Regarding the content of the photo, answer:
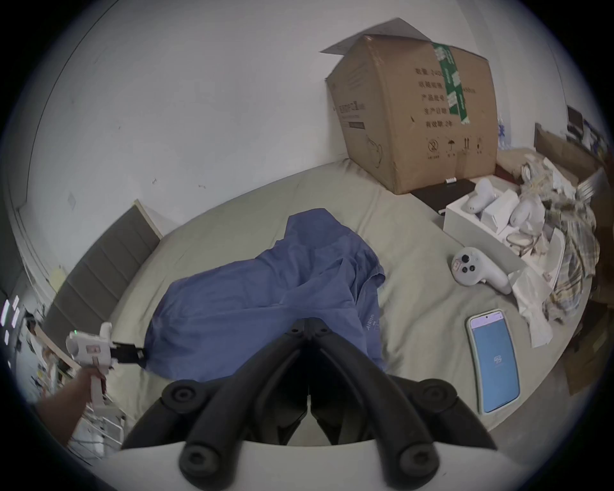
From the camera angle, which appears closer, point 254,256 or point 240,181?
point 254,256

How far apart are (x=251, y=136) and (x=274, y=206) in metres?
0.524

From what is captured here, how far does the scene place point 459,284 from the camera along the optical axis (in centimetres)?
24.2

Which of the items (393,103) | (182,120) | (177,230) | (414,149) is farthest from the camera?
(177,230)

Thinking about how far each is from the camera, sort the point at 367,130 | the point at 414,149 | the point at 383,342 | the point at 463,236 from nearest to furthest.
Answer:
the point at 383,342 → the point at 463,236 → the point at 414,149 → the point at 367,130

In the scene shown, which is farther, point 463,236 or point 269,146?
point 269,146

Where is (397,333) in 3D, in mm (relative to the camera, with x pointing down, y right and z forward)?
(131, 135, 230)

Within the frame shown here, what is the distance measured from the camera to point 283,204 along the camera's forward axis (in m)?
0.707

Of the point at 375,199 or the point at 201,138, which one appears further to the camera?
the point at 201,138

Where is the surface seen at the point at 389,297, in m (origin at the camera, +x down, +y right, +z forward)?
(0.088, 0.139, 0.281)

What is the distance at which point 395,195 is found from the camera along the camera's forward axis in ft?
1.689

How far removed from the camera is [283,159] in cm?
99.0

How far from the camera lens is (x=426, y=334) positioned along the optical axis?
0.209 metres

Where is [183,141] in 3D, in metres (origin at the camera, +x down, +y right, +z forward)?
(-0.644, -0.759, 0.826)

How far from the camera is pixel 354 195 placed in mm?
587

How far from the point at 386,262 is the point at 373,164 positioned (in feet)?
1.523

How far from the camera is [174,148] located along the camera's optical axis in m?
0.840

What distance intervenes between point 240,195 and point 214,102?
0.616 meters

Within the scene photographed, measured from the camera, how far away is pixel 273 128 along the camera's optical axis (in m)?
0.873

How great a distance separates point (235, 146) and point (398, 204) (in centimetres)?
93.2

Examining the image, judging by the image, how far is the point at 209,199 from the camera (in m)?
1.082

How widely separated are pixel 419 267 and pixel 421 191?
1.062ft

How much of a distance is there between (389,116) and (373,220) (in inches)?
11.66
